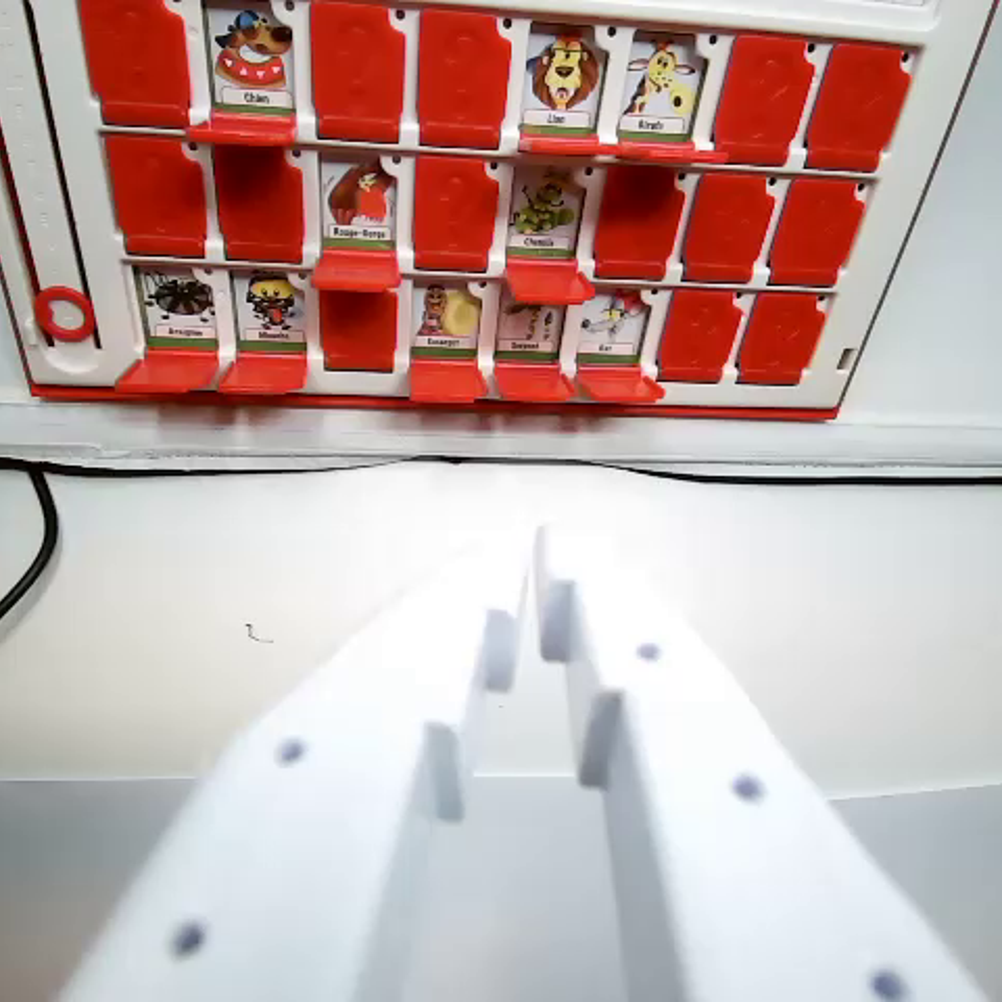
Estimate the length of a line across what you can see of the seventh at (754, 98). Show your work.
True size ~ 2.7 cm
Edges: (722, 92), (802, 108)
Size in the image = sqrt((802 - 722)**2 + (108 - 92)**2) = 82 px
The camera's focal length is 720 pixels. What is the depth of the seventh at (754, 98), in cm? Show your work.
Depth = focal length * true size / size in the image = 720 * 2.7 / 82 = 23.7 cm
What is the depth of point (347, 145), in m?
0.23
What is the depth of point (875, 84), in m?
0.23
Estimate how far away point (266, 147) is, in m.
0.23
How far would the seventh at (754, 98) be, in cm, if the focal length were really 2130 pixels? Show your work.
Depth = focal length * true size / size in the image = 2130 * 2.7 / 82 = 70.1 cm
